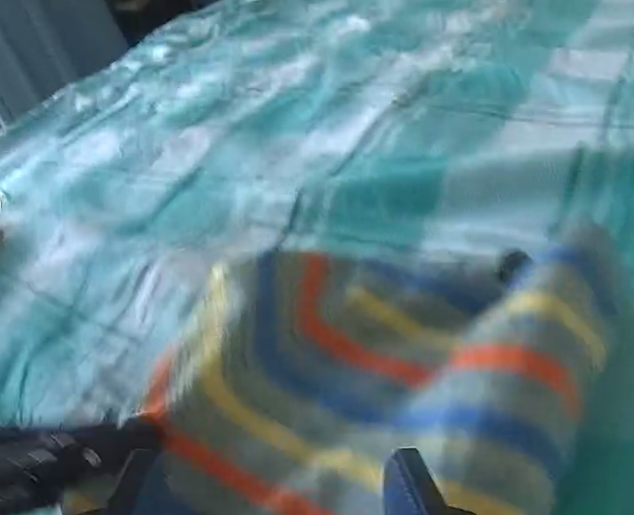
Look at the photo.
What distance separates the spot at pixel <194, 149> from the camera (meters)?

0.50 m

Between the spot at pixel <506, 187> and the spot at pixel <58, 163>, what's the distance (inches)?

22 in

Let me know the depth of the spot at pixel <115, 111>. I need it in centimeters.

73 cm

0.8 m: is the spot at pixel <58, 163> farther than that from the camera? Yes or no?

no

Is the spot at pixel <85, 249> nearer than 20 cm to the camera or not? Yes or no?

no

